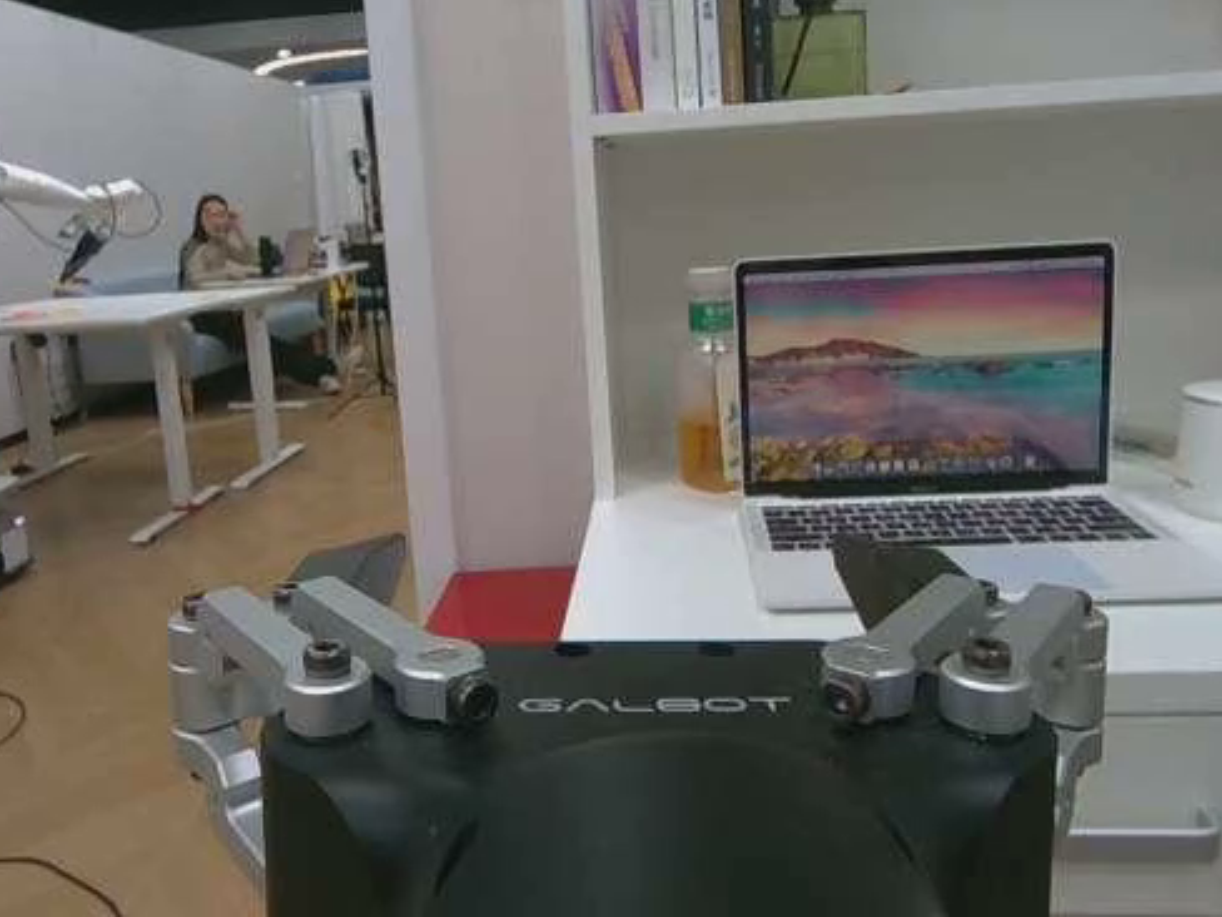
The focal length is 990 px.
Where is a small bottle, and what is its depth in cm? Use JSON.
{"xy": [709, 409], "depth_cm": 89.5}
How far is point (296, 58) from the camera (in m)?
6.619
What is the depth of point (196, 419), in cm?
508.1
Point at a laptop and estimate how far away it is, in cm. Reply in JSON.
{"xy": [922, 389], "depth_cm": 81.2}
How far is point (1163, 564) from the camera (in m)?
0.648
